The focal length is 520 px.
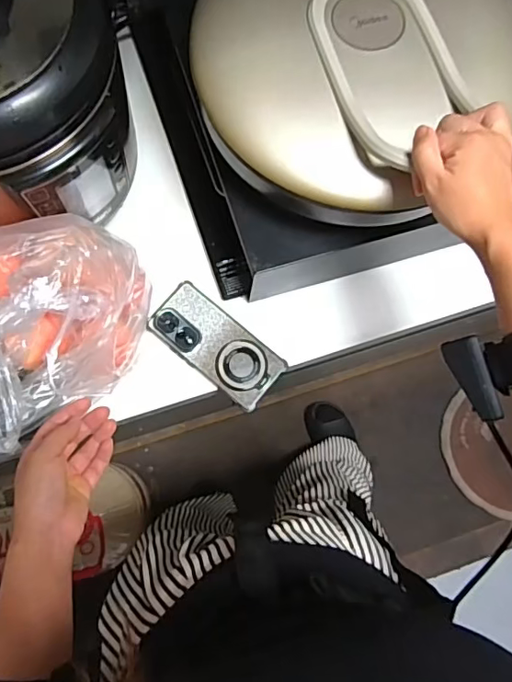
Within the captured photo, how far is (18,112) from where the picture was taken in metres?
0.41

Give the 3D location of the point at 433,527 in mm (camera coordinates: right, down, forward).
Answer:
(442, 475, 1367)

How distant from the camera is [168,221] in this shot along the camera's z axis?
2.187 feet

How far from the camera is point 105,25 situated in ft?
1.52

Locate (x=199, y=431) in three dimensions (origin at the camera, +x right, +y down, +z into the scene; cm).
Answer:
(-15.3, 23.6, 134.4)

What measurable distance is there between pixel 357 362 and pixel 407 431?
22.0 cm

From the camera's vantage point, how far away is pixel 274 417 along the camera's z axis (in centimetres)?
135.3

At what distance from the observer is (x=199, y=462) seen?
1334 mm

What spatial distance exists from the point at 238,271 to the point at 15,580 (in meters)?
0.41

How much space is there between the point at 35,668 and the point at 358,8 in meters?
0.63

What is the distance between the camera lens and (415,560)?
137.4 centimetres

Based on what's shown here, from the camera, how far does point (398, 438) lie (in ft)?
4.59

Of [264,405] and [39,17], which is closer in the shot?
[39,17]

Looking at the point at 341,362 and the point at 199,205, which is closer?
the point at 199,205

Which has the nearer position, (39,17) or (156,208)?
(39,17)

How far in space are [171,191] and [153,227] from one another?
54mm

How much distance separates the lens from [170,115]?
27.42 inches

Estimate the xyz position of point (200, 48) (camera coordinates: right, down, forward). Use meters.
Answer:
(-0.057, -0.286, 0.511)

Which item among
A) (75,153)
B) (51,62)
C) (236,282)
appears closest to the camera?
(51,62)

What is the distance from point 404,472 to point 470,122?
3.632ft

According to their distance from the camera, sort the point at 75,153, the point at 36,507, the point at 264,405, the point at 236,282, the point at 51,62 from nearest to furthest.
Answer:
the point at 36,507
the point at 51,62
the point at 75,153
the point at 236,282
the point at 264,405

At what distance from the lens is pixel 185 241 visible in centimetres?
66.5

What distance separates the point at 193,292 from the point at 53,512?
1.055 ft
